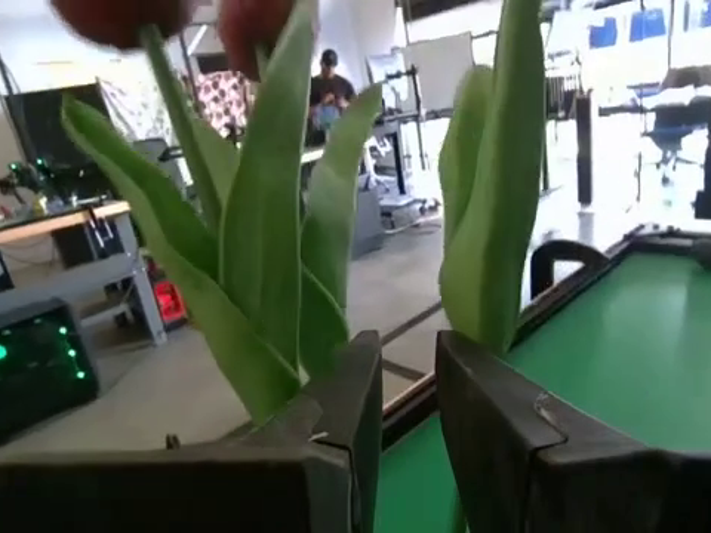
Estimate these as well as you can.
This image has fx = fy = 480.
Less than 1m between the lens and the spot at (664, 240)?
yes

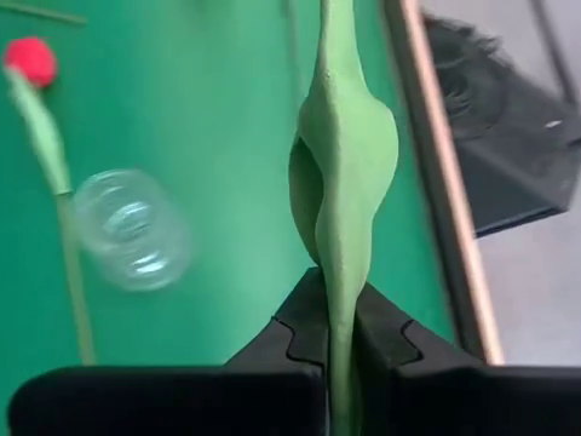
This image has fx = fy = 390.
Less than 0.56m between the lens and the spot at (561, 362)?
no

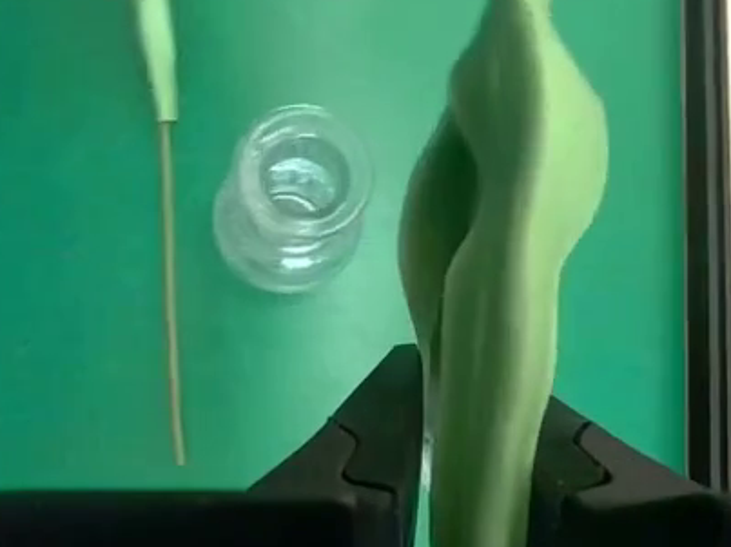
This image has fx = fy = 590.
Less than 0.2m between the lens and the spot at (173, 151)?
no

